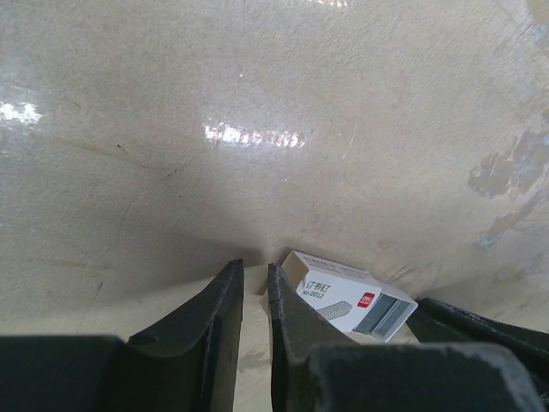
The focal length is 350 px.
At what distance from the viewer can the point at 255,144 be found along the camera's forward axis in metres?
0.129

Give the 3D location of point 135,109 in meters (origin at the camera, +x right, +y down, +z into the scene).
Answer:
(-0.043, -0.030, 0.108)

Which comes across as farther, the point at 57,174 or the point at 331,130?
the point at 331,130

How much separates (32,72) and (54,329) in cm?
9.5

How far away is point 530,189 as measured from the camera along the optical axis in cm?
20.9

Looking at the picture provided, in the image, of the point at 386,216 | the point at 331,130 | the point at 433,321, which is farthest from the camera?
the point at 433,321

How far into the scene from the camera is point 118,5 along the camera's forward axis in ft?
0.311

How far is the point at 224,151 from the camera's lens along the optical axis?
0.413 feet

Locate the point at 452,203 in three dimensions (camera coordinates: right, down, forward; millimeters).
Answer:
(95, -1, 188)

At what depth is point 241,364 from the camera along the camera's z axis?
0.613ft

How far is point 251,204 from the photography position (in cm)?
14.1

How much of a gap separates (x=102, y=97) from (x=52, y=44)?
17mm

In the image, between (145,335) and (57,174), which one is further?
(57,174)

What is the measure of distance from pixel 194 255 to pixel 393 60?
0.355 feet

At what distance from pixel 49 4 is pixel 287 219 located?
0.343 ft

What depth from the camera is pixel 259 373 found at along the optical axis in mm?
196

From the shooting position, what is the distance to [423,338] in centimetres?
21.0

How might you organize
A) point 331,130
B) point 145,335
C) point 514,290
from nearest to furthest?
point 145,335, point 331,130, point 514,290

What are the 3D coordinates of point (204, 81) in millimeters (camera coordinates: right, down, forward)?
(-22, -39, 112)

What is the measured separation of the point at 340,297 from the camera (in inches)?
6.40

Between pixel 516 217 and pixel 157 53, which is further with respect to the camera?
pixel 516 217

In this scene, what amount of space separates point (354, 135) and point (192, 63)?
0.069 m

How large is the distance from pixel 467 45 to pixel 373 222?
84mm
